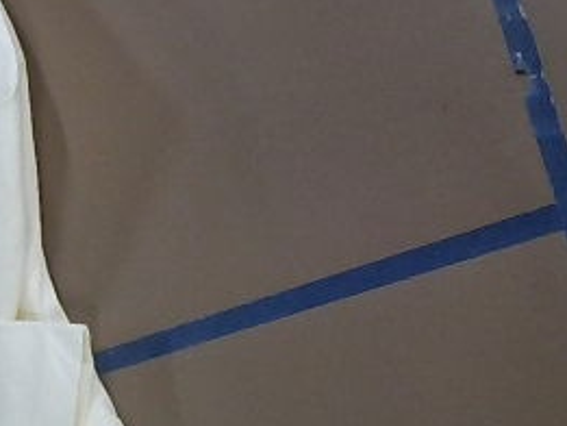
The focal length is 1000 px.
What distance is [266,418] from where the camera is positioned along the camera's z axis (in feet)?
1.30

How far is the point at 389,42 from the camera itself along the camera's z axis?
38.3 centimetres

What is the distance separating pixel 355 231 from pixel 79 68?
0.480 ft

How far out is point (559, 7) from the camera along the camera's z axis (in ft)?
1.17

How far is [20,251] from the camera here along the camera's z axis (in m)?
0.43

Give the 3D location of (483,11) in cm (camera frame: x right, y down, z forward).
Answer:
(7.4, -7.5, 36.8)

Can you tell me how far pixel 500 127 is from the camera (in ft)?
1.19

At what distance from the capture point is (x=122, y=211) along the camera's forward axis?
16.90 inches

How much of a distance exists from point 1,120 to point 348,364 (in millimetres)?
184

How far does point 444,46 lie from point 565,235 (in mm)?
84

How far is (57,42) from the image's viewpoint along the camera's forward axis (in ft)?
1.47

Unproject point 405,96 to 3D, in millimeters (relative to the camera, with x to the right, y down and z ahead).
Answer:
(46, -44, 379)

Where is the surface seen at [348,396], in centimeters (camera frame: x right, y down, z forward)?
(2.5, 7.0, 38.3)

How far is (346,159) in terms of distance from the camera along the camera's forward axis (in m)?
0.39

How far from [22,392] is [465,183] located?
0.666 feet

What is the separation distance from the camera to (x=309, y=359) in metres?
0.39

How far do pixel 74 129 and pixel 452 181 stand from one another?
6.70 inches
